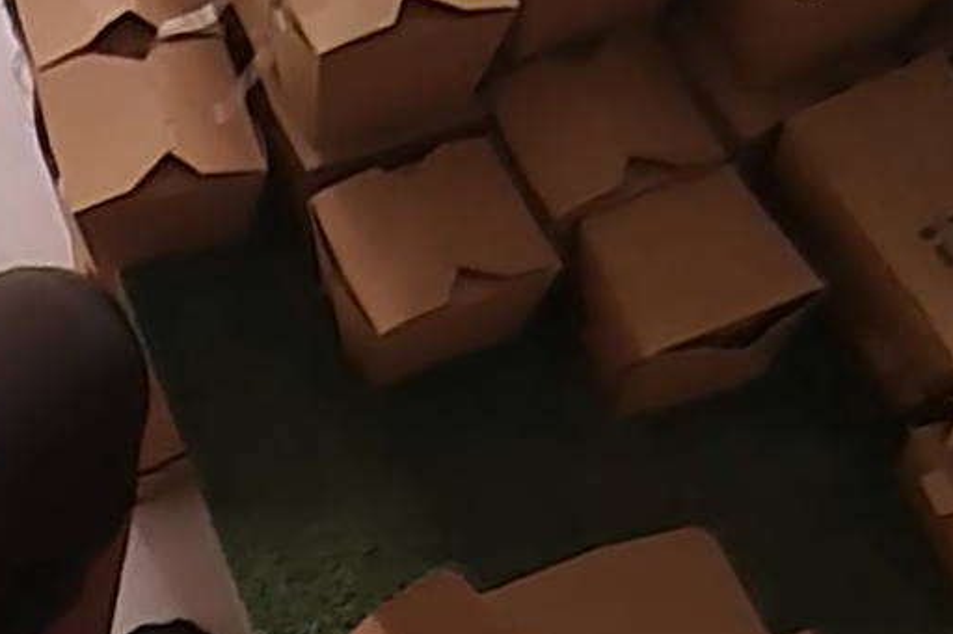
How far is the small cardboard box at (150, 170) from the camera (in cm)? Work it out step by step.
Opposite edges: (98, 53), (159, 259)
Physical span ≈ 10.8 cm
Span in pixels = √((159 - 98)² + (259 - 53)²) = 215 px
Focal length ≈ 1350 px
Depth = focal length · physical span / span in pixels = 1350 · 10.8 / 215 = 67.8 cm
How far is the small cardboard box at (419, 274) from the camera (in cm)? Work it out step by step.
Opposite edges: (336, 328), (552, 244)
Physical span ≈ 11.5 cm
Span in pixels = √((552 - 336)² + (328 - 244)²) = 232 px
Depth = focal length · physical span / span in pixels = 1350 · 11.5 / 232 = 66.9 cm
